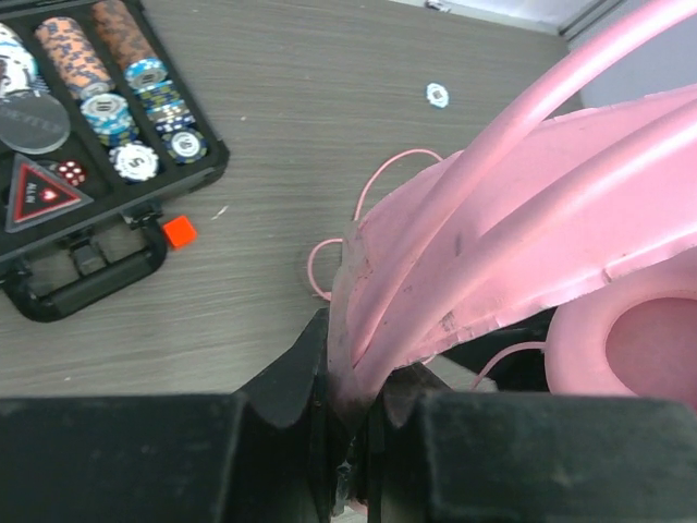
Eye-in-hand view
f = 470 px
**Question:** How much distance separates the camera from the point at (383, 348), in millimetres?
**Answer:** 90 millimetres

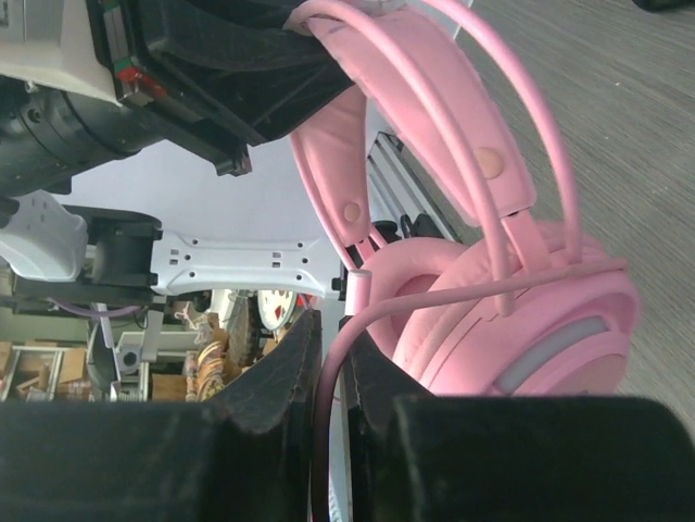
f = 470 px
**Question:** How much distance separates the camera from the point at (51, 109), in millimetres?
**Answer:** 198 millimetres

